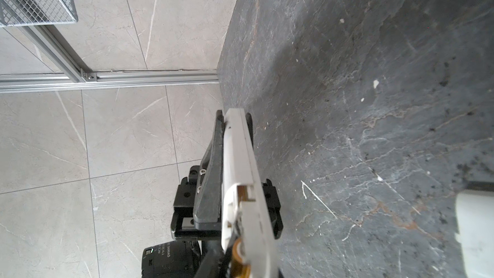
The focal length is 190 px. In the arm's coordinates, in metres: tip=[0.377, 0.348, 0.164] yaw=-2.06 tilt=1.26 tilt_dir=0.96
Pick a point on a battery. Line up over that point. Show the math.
Battery: pixel (240, 270)
Going straight down, the gripper lands at: (429, 201)
Gap right in the image: about 0.025 m (measured parallel to the ground, though from here the point appears left of the landing spot)
Gap up in the image: about 0.025 m (measured parallel to the ground, though from here the point appears below the landing spot)
Image right, in the arm's axes = (cos(yaw), sin(yaw)) = (cos(-2.06), sin(-2.06)) = (-0.470, -0.883)
Image up, in the arm's axes = (-sin(yaw), cos(yaw)) = (0.883, -0.470)
Move = gap right * image right + gap up * image up = 0.025 * (-0.470, -0.883) + 0.025 * (0.883, -0.470) = (0.010, -0.034) m
Target = tip + move = (0.377, 0.348) + (0.010, -0.034) = (0.387, 0.314) m
Distance to move = sqrt(0.010^2 + (-0.034)^2) = 0.035 m
Lined up to begin with (within 0.02 m)? 0.035 >= 0.02, so no
